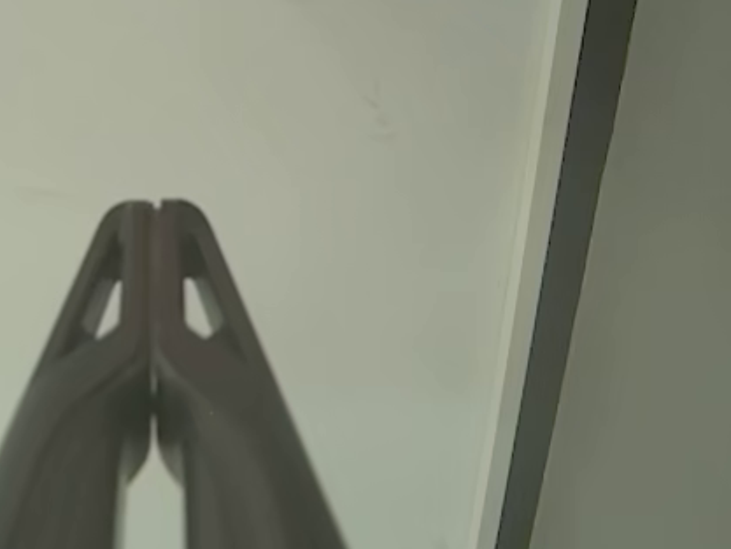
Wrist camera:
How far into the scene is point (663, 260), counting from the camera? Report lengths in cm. 73.4 cm
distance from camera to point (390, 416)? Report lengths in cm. 85.0 cm
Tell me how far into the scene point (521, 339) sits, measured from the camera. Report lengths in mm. 839 mm
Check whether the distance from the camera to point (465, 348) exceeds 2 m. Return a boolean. false
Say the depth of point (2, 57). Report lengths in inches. 22.5 in
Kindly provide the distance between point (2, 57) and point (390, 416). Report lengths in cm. 49.2 cm
